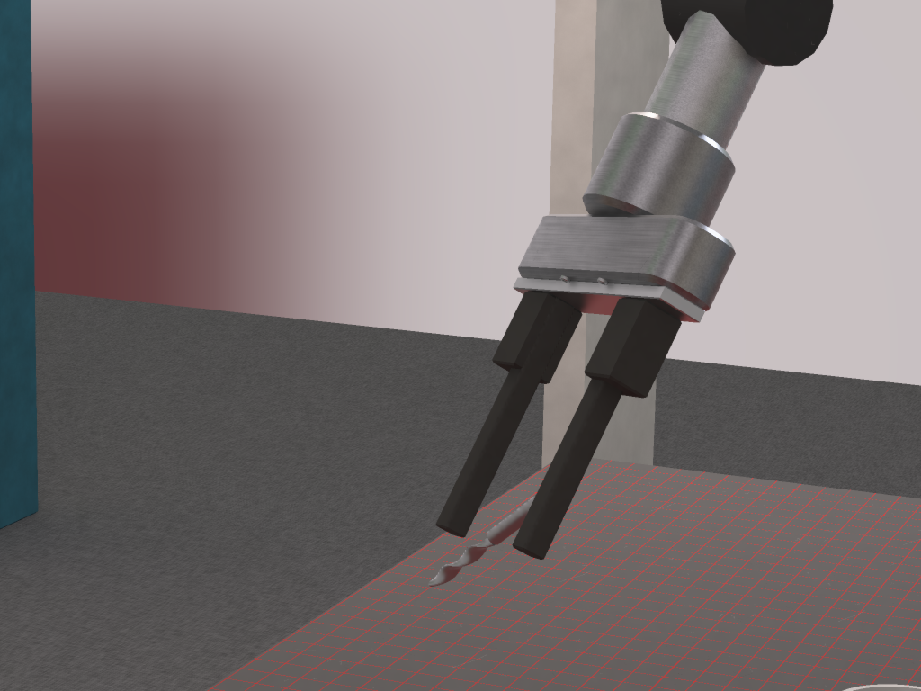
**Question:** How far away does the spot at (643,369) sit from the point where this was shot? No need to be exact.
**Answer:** 1.0 metres

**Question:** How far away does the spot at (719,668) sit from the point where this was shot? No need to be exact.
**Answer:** 1.4 metres

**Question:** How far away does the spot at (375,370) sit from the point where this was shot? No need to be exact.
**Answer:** 5.8 metres

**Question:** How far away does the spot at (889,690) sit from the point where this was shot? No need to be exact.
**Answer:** 1.1 metres

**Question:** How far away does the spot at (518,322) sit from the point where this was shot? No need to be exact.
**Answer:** 1.1 metres

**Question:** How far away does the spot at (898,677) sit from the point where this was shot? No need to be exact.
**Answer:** 1.4 metres

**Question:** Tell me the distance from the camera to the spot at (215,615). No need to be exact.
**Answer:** 4.1 metres

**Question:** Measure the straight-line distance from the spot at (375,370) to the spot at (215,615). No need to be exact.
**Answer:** 1.8 metres

